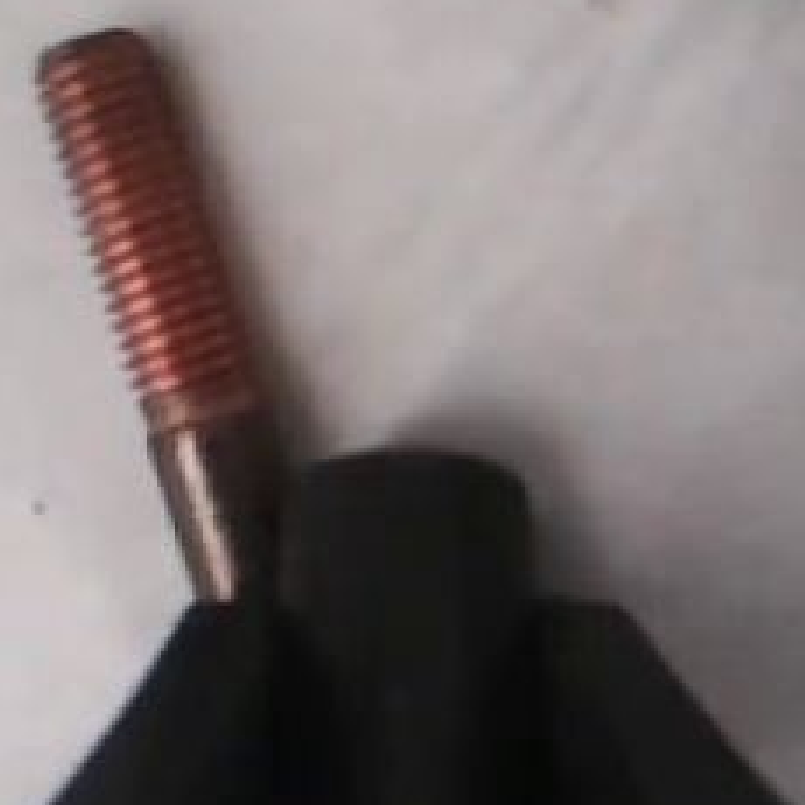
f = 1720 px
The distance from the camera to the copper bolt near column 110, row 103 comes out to 4 in.
